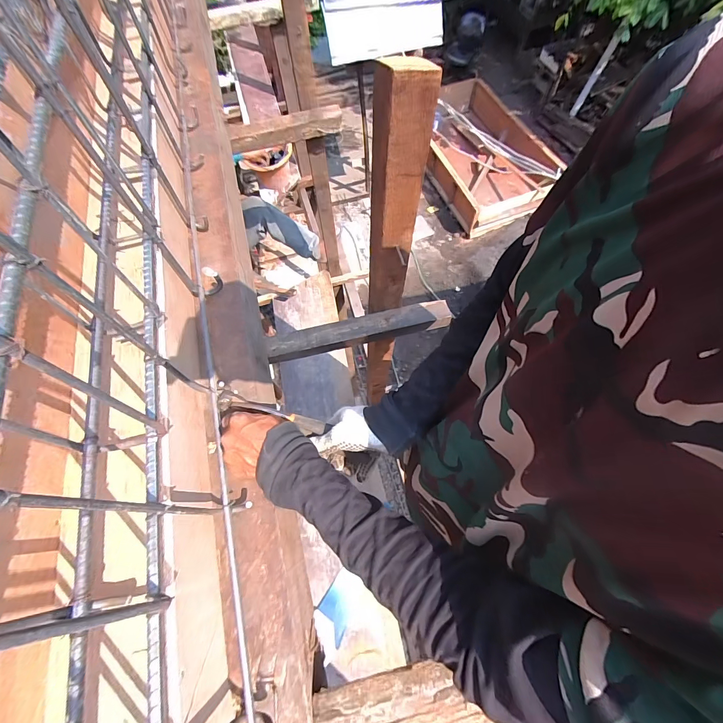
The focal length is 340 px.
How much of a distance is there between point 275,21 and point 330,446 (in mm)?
1630

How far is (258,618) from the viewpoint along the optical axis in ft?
1.332

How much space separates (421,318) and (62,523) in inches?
23.64

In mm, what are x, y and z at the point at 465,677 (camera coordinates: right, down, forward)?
(73, 222, 241)

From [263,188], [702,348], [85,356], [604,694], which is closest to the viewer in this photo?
[702,348]

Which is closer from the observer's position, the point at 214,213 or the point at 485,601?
the point at 485,601

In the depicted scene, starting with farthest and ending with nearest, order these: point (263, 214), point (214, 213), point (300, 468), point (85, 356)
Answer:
point (263, 214) > point (214, 213) > point (85, 356) > point (300, 468)

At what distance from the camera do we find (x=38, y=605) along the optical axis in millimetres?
315

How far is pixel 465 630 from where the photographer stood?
0.820 feet

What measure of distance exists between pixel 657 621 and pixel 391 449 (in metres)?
0.280

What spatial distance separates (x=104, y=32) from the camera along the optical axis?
718mm

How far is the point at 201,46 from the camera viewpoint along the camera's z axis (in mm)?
948

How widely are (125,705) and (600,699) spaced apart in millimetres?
372

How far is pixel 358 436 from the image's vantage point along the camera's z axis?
1.397 ft

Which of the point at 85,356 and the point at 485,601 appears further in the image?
the point at 85,356

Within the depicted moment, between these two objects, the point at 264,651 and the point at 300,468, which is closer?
the point at 300,468

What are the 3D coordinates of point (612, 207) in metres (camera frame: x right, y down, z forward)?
(0.147, -0.090, 0.202)

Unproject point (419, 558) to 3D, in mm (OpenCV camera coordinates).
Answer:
(50, 169, 295)

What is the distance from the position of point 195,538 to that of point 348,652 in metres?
0.975

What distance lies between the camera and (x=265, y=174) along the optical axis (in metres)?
1.686

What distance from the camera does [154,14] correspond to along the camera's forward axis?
825 millimetres

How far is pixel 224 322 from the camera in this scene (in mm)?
564

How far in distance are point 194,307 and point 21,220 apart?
31.9cm
